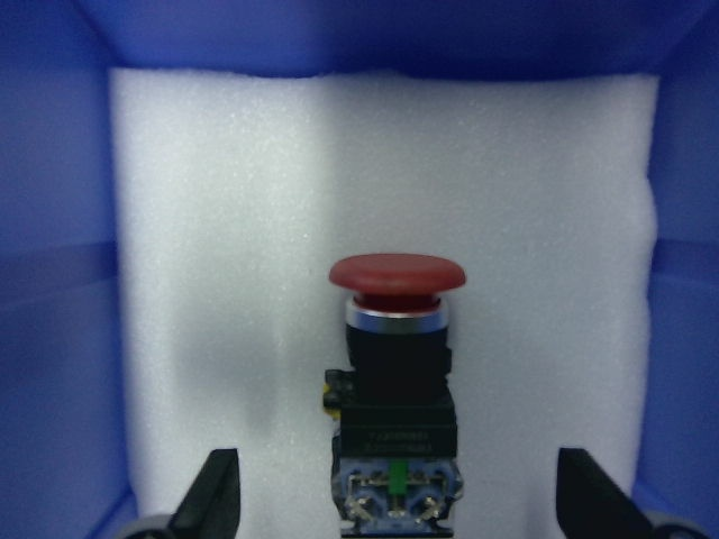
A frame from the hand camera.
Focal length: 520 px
Q1. From the gripper's perspective, how far above or below its aim is the red button seen at (390,281), in cm?
A1. Up by 5.7cm.

Q2. Need depth of the red button seen at (390,281) from the camera. Report lengths in cm.
A2. 13.6cm.

Q3. Work out how far left or right the red button seen at (390,281) is from the claw. Report lengths in cm.
A3. Left by 0.5cm.

